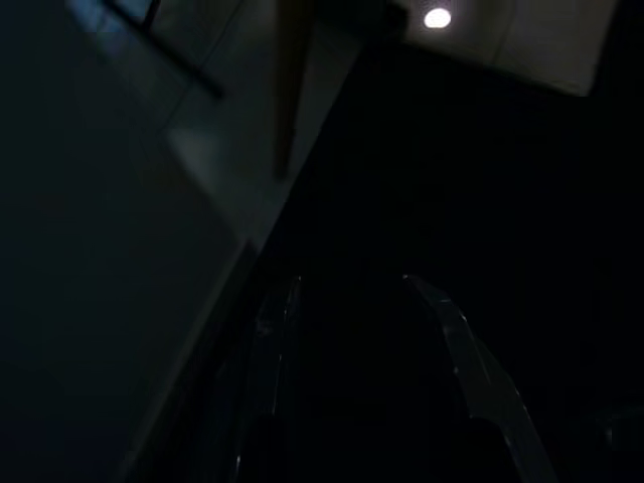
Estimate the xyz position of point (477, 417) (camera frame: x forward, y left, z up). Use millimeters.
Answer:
(67, -25, -29)

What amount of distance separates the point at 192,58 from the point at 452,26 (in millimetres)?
601

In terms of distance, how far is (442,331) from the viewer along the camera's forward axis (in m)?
0.083

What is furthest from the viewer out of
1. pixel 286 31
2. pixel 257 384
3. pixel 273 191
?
pixel 273 191

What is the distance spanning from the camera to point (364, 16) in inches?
34.50

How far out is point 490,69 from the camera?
0.894 metres

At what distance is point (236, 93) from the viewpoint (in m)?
0.913

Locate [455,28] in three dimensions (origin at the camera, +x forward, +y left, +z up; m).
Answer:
(0.936, -0.291, 0.480)

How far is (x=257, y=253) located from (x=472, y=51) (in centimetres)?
64.8

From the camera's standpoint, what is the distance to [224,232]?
635 mm

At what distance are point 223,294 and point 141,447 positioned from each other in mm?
253

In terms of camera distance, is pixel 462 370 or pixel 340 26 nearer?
pixel 462 370

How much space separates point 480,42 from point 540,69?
14.3 centimetres

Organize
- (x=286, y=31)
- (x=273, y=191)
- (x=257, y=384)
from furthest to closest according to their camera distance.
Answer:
1. (x=273, y=191)
2. (x=286, y=31)
3. (x=257, y=384)

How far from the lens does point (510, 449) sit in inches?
2.49

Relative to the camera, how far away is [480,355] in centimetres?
7.8

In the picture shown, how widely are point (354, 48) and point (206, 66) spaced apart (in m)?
0.340

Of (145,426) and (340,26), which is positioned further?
(340,26)

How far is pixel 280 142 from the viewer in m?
0.737

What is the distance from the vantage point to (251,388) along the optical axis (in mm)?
71

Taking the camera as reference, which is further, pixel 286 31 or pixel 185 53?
pixel 185 53

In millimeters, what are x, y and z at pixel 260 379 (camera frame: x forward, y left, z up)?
(73, 12, -25)

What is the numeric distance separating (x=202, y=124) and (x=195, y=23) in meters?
0.285
